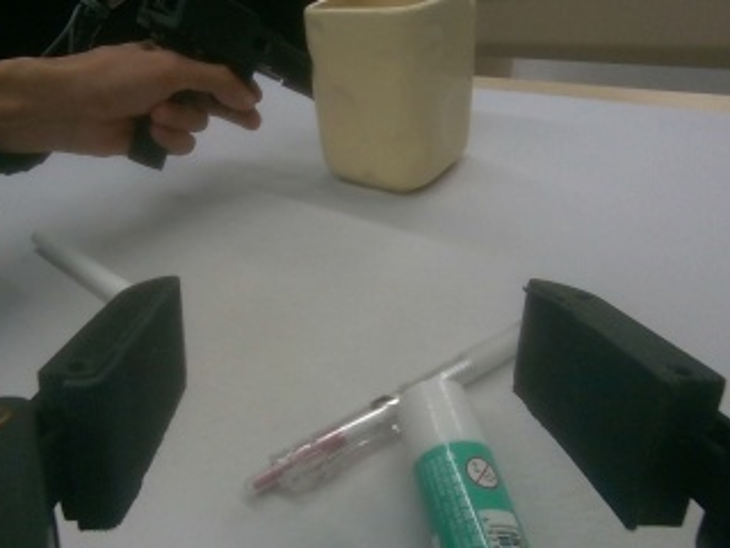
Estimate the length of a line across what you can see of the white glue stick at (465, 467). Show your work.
Real span ≈ 2.2 cm
Edges: (421, 485), (491, 457)
Apparent span = sqrt((491 - 421)^2 + (485 - 457)^2) = 75 px
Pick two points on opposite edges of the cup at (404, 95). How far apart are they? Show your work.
Real span ≈ 9.6 cm
Edges: (315, 95), (471, 95)
Apparent span = 471 - 315 = 156 px
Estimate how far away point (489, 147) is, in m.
0.365
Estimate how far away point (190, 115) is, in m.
0.314
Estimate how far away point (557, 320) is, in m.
0.086
